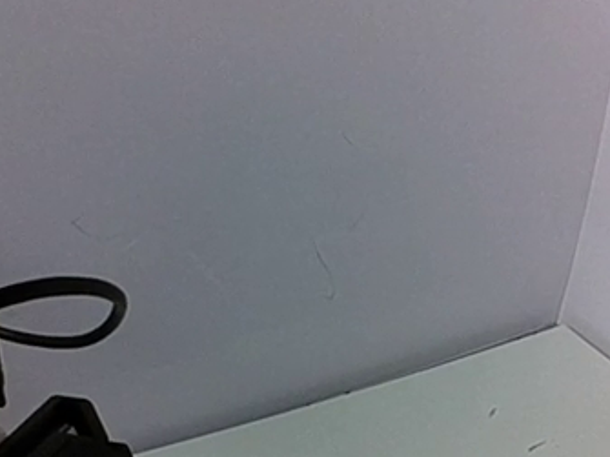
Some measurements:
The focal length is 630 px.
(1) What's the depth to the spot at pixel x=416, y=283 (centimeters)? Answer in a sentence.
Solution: The distance between the lens and the spot at pixel x=416, y=283 is 63.3 cm.
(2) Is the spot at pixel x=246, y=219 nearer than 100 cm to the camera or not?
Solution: Yes.
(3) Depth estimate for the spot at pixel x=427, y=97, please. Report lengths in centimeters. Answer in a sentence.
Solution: The camera sees the spot at pixel x=427, y=97 at a depth of 54.9 cm.
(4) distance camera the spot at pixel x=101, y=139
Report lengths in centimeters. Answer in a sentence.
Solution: The depth of the spot at pixel x=101, y=139 is 44.3 cm.
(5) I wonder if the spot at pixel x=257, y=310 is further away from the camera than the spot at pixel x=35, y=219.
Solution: Yes.
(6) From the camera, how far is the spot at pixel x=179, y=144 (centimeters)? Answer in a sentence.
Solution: Along the camera's viewing axis, the spot at pixel x=179, y=144 is 47.1 cm out.
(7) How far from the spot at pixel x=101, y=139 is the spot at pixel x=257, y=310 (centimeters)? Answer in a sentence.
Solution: distance from the spot at pixel x=257, y=310 to the spot at pixel x=101, y=139 is roughly 21.3 cm
